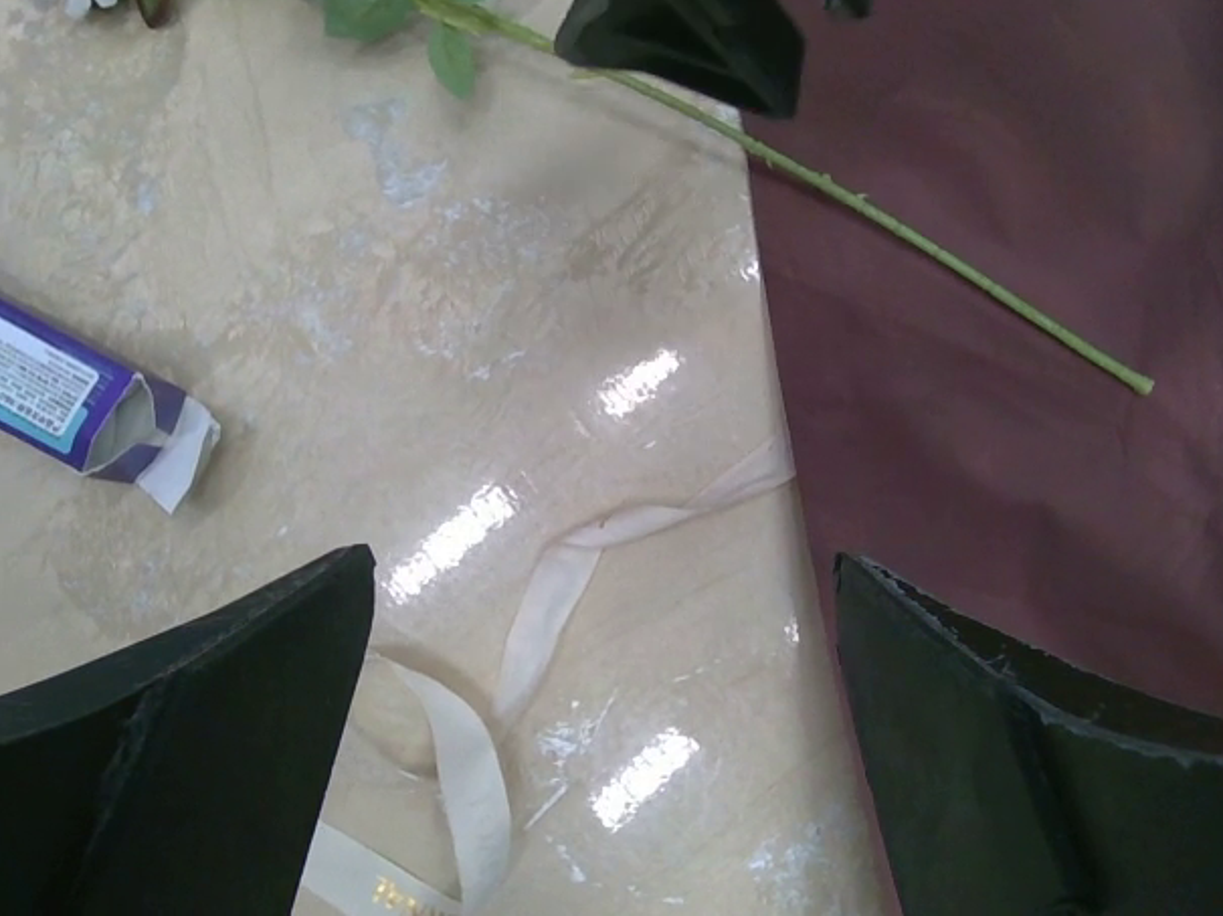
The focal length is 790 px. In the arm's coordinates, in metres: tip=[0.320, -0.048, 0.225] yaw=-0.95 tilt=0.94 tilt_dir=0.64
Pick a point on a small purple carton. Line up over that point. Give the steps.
Small purple carton: pixel (93, 411)
Going straight down, the gripper lands at: (629, 538)
Error right in the image ≈ -0.215 m
Error up in the image ≈ 0.050 m
Image right, in the arm's axes = (cos(yaw), sin(yaw)) = (cos(-0.95), sin(-0.95)) = (0.582, -0.813)
Image up, in the arm's axes = (-sin(yaw), cos(yaw)) = (0.813, 0.582)
Move = error right * image right + error up * image up = -0.215 * (0.582, -0.813) + 0.050 * (0.813, 0.582) = (-0.084, 0.204) m
Target = tip + move = (0.320, -0.048) + (-0.084, 0.204) = (0.236, 0.156) m
Length of the move = sqrt((-0.084)^2 + 0.204^2) = 0.221 m
Lined up to begin with (within 0.02 m)? 0.221 >= 0.02, so no
